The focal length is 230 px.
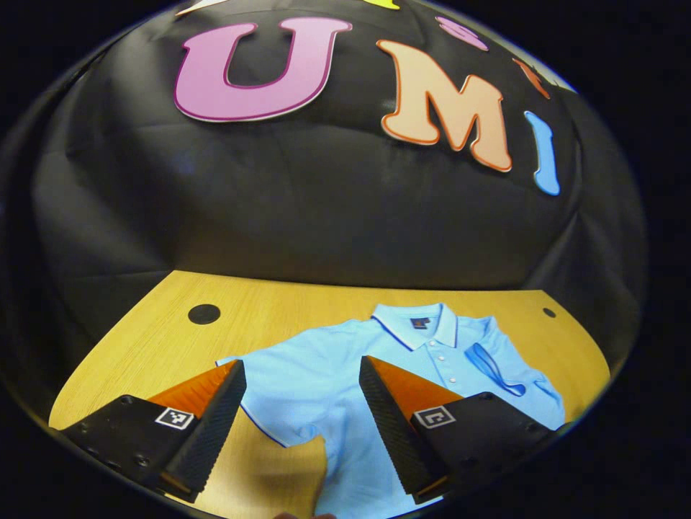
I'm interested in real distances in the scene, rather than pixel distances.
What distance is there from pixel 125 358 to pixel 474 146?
0.724m

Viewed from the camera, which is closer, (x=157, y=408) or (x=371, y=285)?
(x=157, y=408)

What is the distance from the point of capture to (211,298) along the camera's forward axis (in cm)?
36.0

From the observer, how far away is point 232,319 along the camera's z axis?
321 mm

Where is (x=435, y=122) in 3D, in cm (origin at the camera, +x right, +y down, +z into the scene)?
(18.3, -28.4, 33.5)

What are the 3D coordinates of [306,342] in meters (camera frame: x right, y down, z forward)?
(-0.051, 0.134, 0.303)

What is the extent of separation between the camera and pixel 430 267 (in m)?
0.488

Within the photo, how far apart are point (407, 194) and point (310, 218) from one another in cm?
18.5

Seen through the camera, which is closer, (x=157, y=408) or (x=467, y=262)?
(x=157, y=408)

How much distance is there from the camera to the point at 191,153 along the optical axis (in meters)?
0.291

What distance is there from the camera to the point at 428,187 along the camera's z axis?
0.396m

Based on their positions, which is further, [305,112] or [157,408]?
[305,112]

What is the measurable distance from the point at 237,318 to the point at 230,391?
26.1cm

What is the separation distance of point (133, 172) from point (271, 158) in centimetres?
28.0

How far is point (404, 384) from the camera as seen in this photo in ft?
0.341

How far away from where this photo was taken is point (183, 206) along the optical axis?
337 mm

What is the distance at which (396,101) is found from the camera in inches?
12.13
